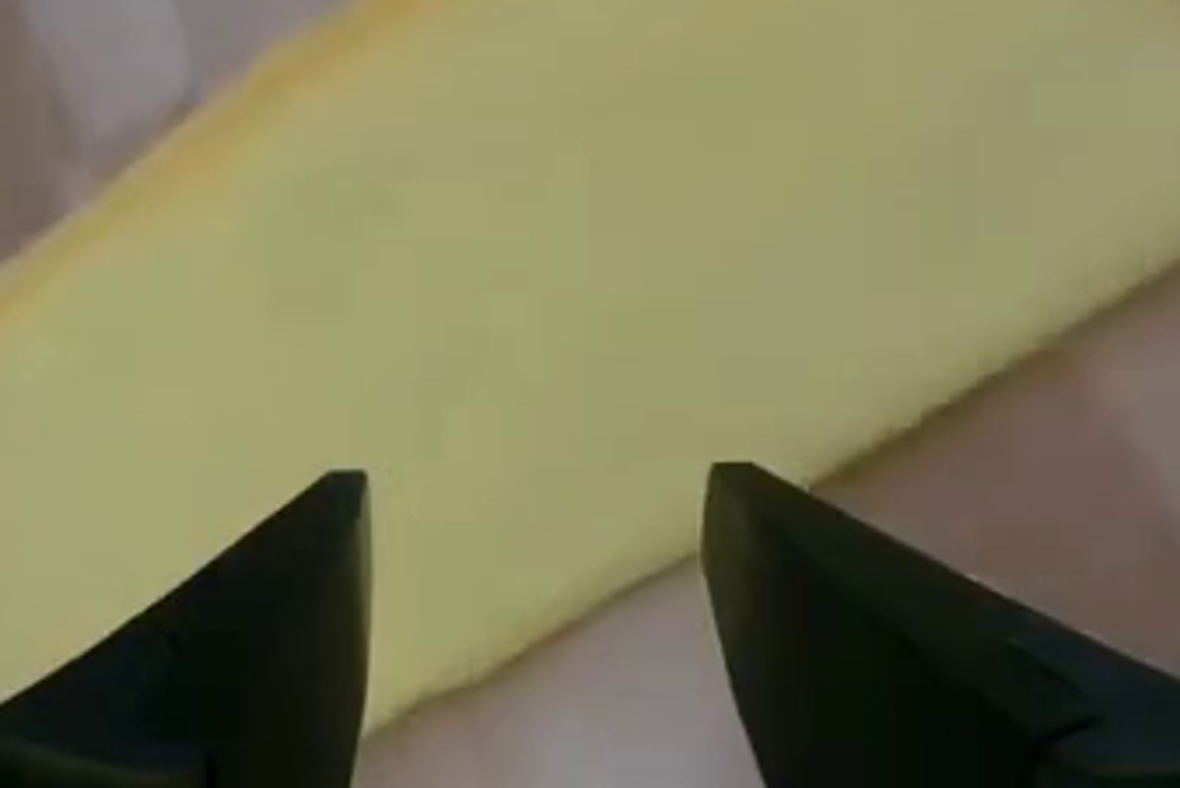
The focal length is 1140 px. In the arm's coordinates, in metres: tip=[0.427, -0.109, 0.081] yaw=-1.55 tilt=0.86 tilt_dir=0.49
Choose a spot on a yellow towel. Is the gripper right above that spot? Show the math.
Yellow towel: pixel (772, 117)
Going straight down, the gripper lands at: (739, 622)
Error right in the picture ≈ 0.016 m
Error up in the picture ≈ 0.086 m
Picture right, in the arm's axes = (cos(yaw), sin(yaw)) = (cos(-1.55), sin(-1.55)) = (0.021, -1.000)
Picture up, in the arm's axes = (-sin(yaw), cos(yaw)) = (1.000, 0.021)
Move = error right × picture right + error up × picture up = 0.016 × (0.021, -1.000) + 0.086 × (1.000, 0.021) = (0.086, -0.014) m
Goal = tip + move = (0.427, -0.109) + (0.086, -0.014) = (0.513, -0.123) m
Length of the move = √(0.086² + (-0.014)²) = 0.087 m
Lined up (within 0.02 m)? 0.087 ≥ 0.02, so no
